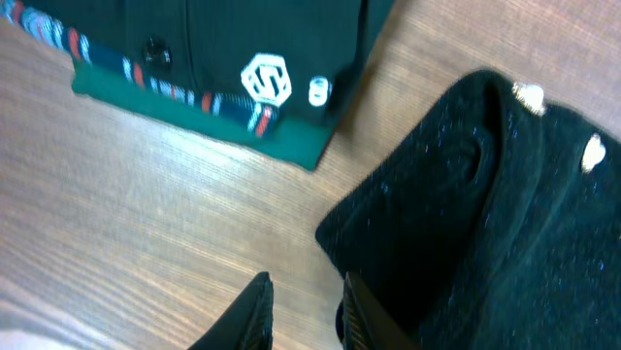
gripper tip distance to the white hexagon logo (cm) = 8.9
